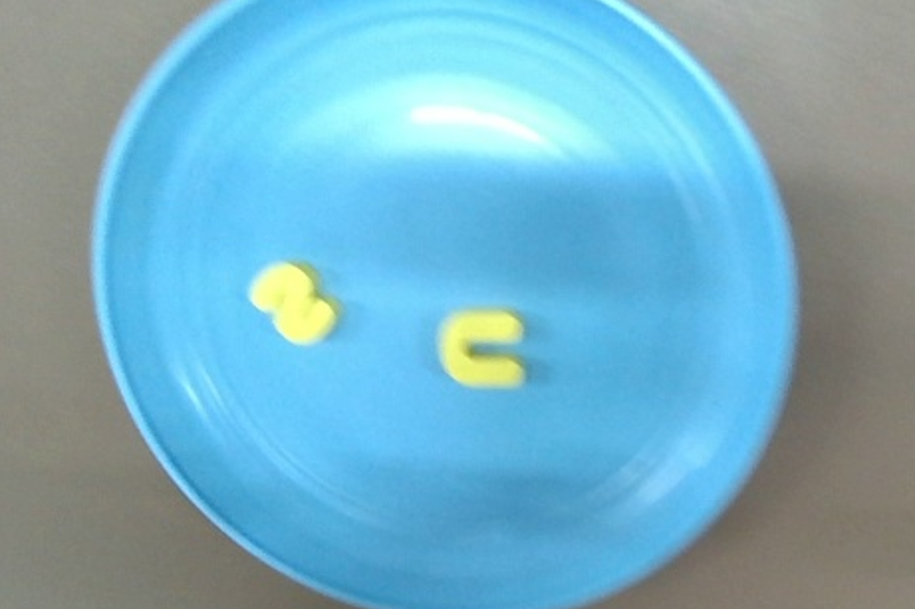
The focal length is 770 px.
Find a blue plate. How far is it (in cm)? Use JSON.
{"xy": [443, 256], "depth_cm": 22.9}
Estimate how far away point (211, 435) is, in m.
0.242
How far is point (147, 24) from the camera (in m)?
0.216
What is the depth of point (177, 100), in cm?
20.3
